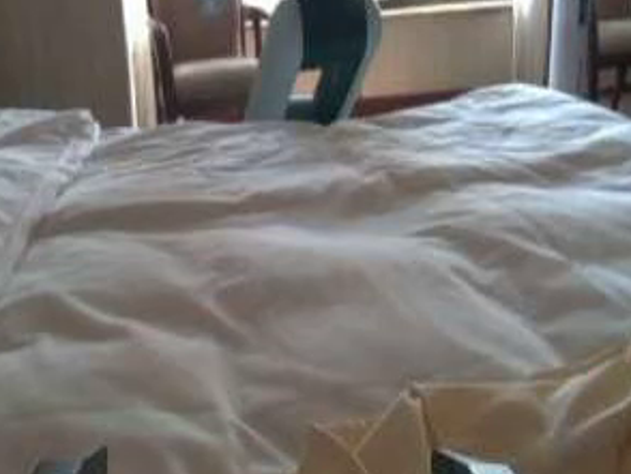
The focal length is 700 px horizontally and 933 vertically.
Estimate the distance between the camera and the spot at pixel (623, 333). Report lengths in cm. Answer in JSON.

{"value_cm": 64.4}

How far from the camera would you say the spot at pixel (138, 299) is, in cm? Answer in JSON.

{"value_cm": 71.7}

Check whether the spot at pixel (614, 41) lies at a greater depth than the spot at pixel (194, 445). Answer in JSON.

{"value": true}

Depth reading at the spot at pixel (86, 37), in cm? Answer in JSON.

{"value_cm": 306.8}

Camera-to-spot at pixel (333, 22) range, in cm? Answer in JSON.

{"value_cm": 172.1}

